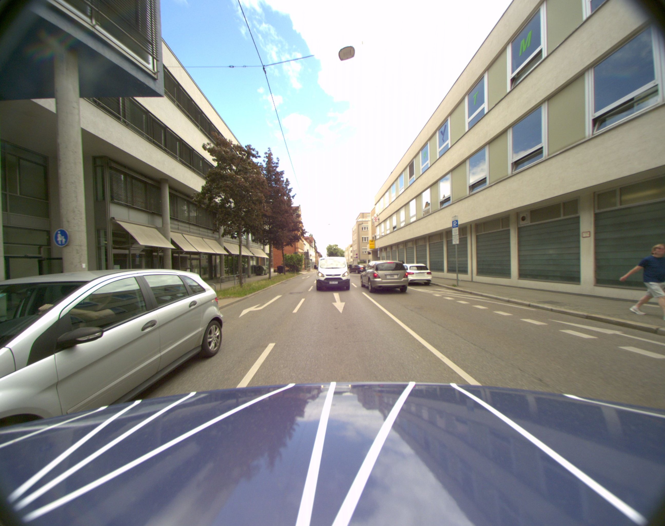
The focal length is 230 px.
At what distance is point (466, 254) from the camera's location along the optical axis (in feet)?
54.4

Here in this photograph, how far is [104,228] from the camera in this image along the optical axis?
36.4ft

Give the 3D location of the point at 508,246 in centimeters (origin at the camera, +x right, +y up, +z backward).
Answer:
(945, 102, -1260)

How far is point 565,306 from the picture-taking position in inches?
298

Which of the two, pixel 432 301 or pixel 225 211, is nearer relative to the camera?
pixel 432 301

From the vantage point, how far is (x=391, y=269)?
1103 cm

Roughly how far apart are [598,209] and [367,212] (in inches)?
2011

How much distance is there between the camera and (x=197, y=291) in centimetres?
419

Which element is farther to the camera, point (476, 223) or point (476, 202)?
point (476, 223)

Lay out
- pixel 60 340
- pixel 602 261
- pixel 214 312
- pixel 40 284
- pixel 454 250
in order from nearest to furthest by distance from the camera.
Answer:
pixel 60 340, pixel 214 312, pixel 602 261, pixel 40 284, pixel 454 250

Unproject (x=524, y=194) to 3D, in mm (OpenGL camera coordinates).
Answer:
(8444, 3165, -10371)

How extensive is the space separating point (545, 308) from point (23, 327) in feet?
37.5

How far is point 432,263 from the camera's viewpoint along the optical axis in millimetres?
21822

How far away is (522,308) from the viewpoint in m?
7.95

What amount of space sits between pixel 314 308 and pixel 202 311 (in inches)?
203

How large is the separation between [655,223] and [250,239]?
30.1m

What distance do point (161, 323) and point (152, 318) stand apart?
0.13m

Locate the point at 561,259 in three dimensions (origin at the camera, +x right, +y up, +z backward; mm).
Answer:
(9618, 271, -9877)

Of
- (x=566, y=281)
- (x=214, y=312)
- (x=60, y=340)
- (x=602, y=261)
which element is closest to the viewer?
(x=60, y=340)

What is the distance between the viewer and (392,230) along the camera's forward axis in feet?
106

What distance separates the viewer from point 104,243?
11.1 metres

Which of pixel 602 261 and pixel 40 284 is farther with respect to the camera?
pixel 40 284

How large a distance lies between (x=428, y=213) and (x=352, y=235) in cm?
4900
